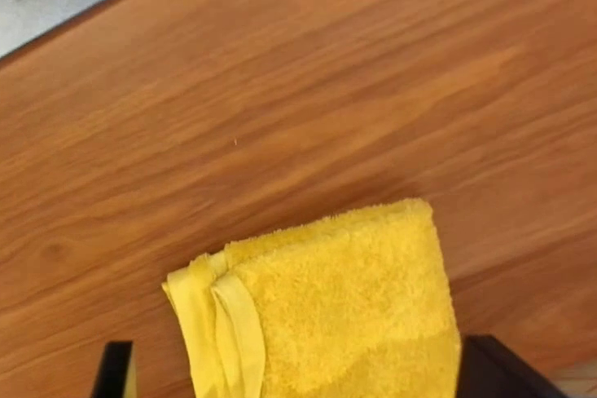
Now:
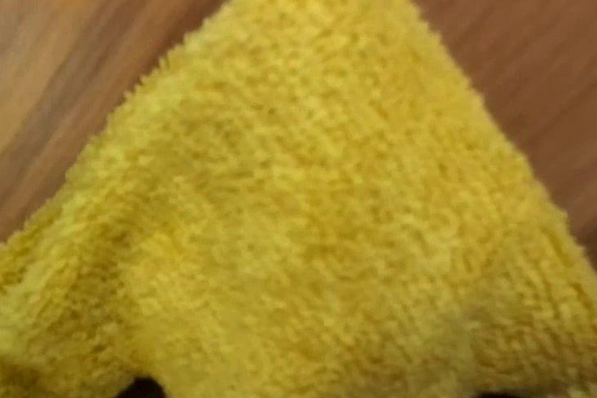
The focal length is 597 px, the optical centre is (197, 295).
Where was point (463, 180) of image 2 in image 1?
[431, 253]
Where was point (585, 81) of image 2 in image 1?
[474, 236]
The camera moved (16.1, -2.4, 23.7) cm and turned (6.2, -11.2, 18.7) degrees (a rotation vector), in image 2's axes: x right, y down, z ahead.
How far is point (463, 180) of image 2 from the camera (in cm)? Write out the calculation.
Same point in image 1: (431, 253)
Lens distortion: small
Corrected for the turn = (431, 253) rotated by (-6.2, 11.2, -18.7) degrees = (555, 216)
Parallax in x = 555 - 463 = 92 px
Pixels from centre = 555 - 197 = 358 px
Depth = (focal length · move right - pixels from centre · move ahead) / parallax = (597 · 16.1 - 358 · 23.7) / 92 = (9611.7 - 8484.6) / 92 = 1127.1 / 92 = 12.3 cm
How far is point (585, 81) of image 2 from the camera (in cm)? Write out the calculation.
Same point in image 1: (474, 236)
Lens distortion: small
Corrected for the turn = (474, 236) rotated by (-6.2, 11.2, -18.7) degrees = (597, 182)
Parallax in y = 182 - 81 = 101 px
Pixels from centre = 182 - 295 = -113 px
Depth = (focal length · move down - pixels from centre · move ahead) / parallax = (597 · (-2.4) - (-113) · 23.7) / 101 = (-1432.8 - (-2678.1)) / 101 = 1245.3 / 101 = 12.3 cm
